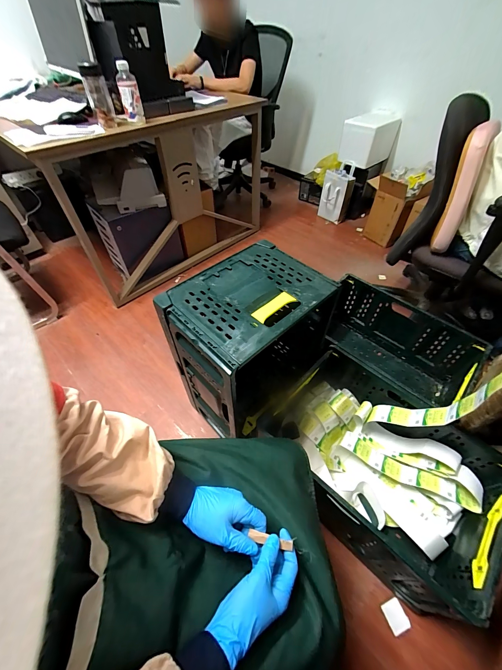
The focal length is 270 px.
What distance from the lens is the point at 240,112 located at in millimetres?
1326

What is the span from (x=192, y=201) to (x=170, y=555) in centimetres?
145.9

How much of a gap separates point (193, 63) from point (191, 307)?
2.000 meters

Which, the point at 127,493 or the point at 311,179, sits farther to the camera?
the point at 311,179

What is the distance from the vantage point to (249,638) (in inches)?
12.78

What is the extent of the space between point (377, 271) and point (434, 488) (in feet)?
3.843

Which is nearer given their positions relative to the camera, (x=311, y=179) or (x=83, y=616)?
(x=83, y=616)

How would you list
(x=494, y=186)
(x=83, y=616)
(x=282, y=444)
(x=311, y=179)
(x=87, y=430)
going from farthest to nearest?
(x=311, y=179) → (x=494, y=186) → (x=282, y=444) → (x=87, y=430) → (x=83, y=616)

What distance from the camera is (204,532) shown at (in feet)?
1.295

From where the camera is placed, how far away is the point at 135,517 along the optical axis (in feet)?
1.219

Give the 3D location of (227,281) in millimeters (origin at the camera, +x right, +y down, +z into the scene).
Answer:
(-63, -141, 717)

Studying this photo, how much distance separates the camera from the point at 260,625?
33.4 centimetres

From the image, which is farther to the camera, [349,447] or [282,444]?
[349,447]

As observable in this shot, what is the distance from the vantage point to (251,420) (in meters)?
1.053

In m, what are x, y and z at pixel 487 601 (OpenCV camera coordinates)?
(0.474, 0.533, 0.540)

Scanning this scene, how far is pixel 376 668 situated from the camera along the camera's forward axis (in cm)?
66.0

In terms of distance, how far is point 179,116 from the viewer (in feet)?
3.776

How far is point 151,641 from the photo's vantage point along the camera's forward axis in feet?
0.988

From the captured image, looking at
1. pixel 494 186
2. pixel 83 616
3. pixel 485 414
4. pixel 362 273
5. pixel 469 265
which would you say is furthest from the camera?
pixel 362 273

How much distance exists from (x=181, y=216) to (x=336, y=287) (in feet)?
3.500

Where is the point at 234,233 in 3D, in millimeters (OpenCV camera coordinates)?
(-112, -683, 1807)

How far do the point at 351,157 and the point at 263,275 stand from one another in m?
1.572

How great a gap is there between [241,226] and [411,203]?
1023 mm
